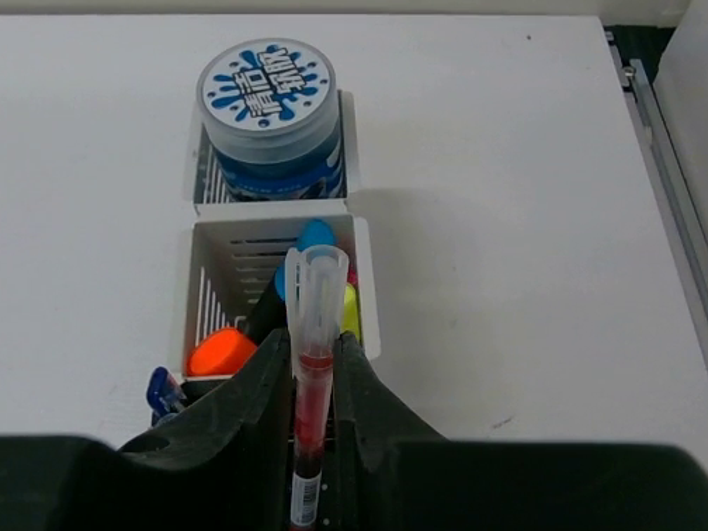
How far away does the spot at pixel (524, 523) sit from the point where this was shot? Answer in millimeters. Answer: I'd say 31 mm.
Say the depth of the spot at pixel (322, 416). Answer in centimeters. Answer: The camera is 15.3 cm from the spot at pixel (322, 416).
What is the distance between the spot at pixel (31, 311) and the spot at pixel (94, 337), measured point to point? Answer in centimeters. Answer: Approximately 5.0 cm.
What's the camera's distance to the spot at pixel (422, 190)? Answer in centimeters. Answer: Its depth is about 39.7 cm.
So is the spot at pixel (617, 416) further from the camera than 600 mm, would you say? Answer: nope
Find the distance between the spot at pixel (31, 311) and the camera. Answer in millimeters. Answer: Depth: 345 mm.
